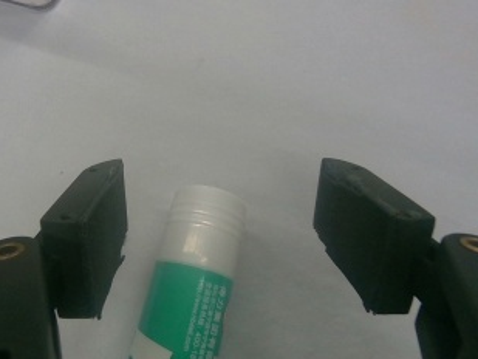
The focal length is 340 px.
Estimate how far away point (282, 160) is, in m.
0.140
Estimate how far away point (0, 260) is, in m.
0.065
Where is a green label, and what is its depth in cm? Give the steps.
Location: (183, 314)
Edge pixels: (142, 311), (221, 327)
Span in pixels = sqrt((221 - 142)^2 + (327 - 311)^2) = 81 px
True span ≈ 2.3 cm
Distance = focal length * true span / span in pixels = 340 * 2.3 / 81 = 9.7 cm
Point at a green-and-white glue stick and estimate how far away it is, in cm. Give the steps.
Location: (177, 345)
Edge pixels: (154, 274), (230, 295)
Span in pixels = sqrt((230 - 154)^2 + (295 - 274)^2) = 79 px
True span ≈ 2.3 cm
Distance = focal length * true span / span in pixels = 340 * 2.3 / 79 = 9.9 cm
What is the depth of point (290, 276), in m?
0.121
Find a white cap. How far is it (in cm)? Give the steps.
Location: (203, 235)
Edge pixels: (196, 265), (215, 187)
Span in pixels = sqrt((215 - 196)^2 + (265 - 187)^2) = 80 px
True span ≈ 2.5 cm
Distance = focal length * true span / span in pixels = 340 * 2.5 / 80 = 10.6 cm
